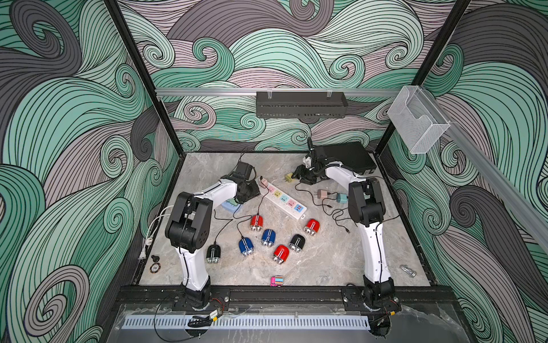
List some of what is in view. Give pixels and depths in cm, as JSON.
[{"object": "red shaver near strip", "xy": [257, 221], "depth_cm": 91.9}, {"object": "blue round power socket", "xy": [228, 206], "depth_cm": 97.2}, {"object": "black front mounting rail", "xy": [291, 299], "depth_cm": 76.2}, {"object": "black shaver", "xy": [297, 241], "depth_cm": 86.0}, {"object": "white power cable", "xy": [148, 241], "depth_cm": 91.8}, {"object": "red shaver front", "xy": [281, 253], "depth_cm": 82.9}]
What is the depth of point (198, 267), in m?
0.57
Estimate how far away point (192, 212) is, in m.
0.56
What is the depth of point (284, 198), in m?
1.00
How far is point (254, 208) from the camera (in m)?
1.00
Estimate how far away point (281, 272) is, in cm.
81.3
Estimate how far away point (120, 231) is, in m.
0.79
